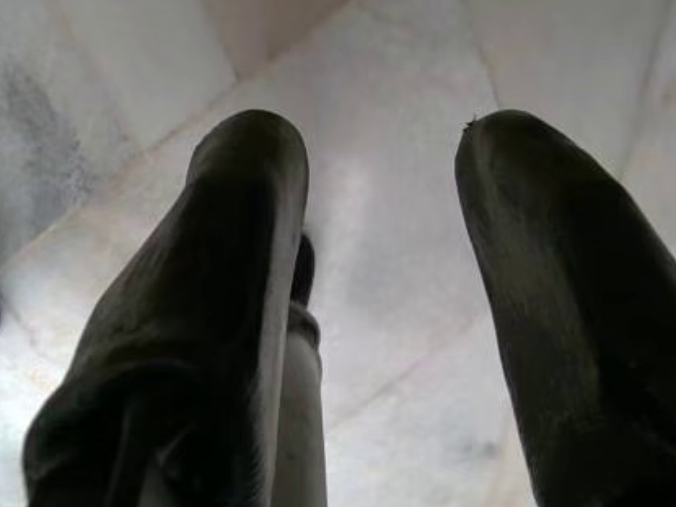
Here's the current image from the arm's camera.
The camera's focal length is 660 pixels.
[INFO] the surface at 644,90 camera range (inches): 25
[INFO] estimated depth of the surface at 380,173 (inches): 25
[INFO] distance between the surface at 44,20 and the surface at 406,129 (inches): 14
[INFO] camera range to the surface at 44,20 (inches): 23
